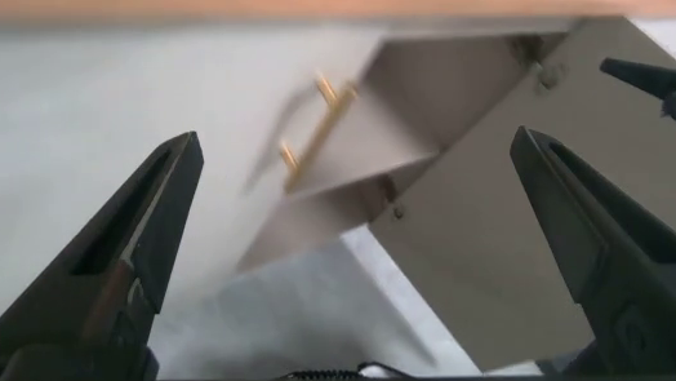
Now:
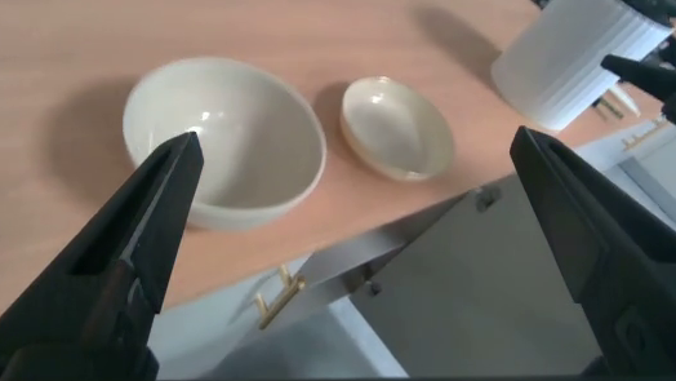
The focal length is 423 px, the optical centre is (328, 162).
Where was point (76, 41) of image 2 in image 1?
out of view
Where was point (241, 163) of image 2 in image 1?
out of view
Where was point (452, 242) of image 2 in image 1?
[493, 146]
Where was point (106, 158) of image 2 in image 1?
out of view
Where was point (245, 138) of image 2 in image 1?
out of view
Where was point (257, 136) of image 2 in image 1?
out of view
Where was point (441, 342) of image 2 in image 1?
[472, 268]
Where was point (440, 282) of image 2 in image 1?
[475, 197]
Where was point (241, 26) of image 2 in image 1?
out of view
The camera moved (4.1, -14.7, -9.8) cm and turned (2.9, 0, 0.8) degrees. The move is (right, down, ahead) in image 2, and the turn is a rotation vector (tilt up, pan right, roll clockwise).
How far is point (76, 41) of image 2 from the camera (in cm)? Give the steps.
Match in image 1: out of view, so can't triangulate
Depth by eye ≈ 34.9 cm
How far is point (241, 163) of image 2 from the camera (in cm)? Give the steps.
Match in image 1: out of view, so can't triangulate
Depth by eye ≈ 33.3 cm
